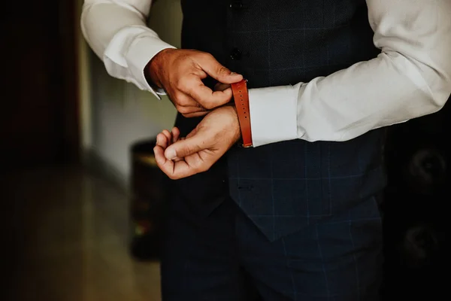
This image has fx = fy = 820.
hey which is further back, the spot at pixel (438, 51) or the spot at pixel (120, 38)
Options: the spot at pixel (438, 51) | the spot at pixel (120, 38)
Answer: the spot at pixel (120, 38)
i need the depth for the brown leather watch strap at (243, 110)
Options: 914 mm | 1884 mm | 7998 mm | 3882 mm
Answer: 914 mm
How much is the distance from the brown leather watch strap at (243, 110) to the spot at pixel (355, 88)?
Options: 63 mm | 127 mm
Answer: 127 mm
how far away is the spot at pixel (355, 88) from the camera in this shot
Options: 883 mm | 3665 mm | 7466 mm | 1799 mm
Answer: 883 mm
